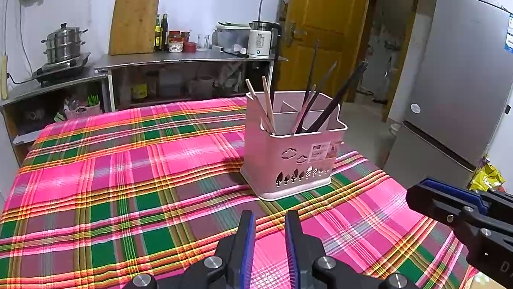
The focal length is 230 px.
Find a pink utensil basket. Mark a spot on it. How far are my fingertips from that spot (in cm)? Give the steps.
Where the fingertips would meet: at (271, 217), depth ≈ 13.1 cm
Pink utensil basket: at (282, 166), depth ≈ 33.8 cm
Ahead = object depth - fingertip depth = 33.8 - 13.1 = 20.7 cm
Right of the fingertips ≈ 1.5 cm
Down from the fingertips ≈ -2.1 cm
Total distance = √(ahead² + right² + down²) = √(20.7² + 1.5² + (-2.1)²) = 20.9 cm
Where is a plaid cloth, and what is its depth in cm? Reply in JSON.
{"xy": [100, 215], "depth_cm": 26.3}
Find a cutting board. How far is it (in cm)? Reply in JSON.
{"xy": [134, 16], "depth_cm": 113.6}
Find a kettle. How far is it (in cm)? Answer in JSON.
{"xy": [261, 42], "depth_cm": 133.0}
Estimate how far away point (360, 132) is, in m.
2.517
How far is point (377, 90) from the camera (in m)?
3.687
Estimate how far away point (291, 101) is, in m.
0.399
